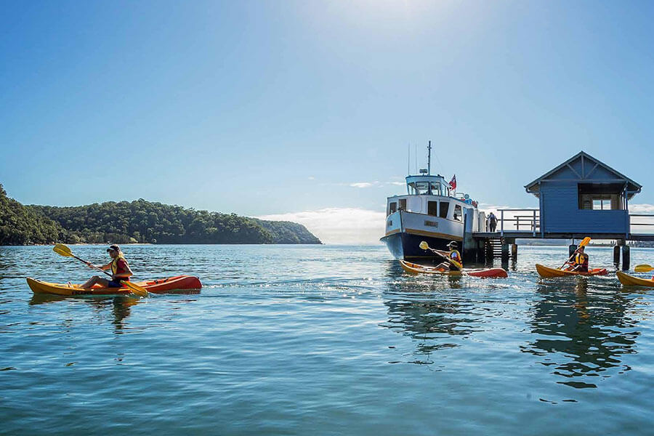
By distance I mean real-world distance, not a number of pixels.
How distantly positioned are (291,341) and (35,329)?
5.42 metres

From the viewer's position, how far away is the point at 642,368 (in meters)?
7.88

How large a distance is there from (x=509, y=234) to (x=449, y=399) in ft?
98.3

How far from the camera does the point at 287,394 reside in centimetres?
650

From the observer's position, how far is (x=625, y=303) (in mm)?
15180

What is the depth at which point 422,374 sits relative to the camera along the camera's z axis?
7438 millimetres

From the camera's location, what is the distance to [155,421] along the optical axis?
18.6 ft

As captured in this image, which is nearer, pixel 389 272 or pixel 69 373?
pixel 69 373

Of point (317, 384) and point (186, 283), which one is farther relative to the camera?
point (186, 283)

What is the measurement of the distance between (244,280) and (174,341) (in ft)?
44.6

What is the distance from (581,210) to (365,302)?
73.3 ft

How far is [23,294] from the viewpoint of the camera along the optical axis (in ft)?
56.7

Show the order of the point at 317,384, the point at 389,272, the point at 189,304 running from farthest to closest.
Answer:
the point at 389,272, the point at 189,304, the point at 317,384

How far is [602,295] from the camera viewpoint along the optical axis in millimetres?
16953

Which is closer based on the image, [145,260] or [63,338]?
[63,338]

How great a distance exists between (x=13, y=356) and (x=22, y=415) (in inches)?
123

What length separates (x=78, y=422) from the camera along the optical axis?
18.5ft

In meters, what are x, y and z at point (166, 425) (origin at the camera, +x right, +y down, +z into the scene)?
(-1.66, 2.15, 5.55)

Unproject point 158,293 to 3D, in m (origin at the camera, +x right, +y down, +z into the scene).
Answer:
(-5.35, 2.38, 16.95)

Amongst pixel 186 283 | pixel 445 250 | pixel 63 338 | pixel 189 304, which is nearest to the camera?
pixel 63 338

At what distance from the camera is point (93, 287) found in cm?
1586

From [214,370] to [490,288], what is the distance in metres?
13.3

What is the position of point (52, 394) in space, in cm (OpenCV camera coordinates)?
(-334, 215, 652)
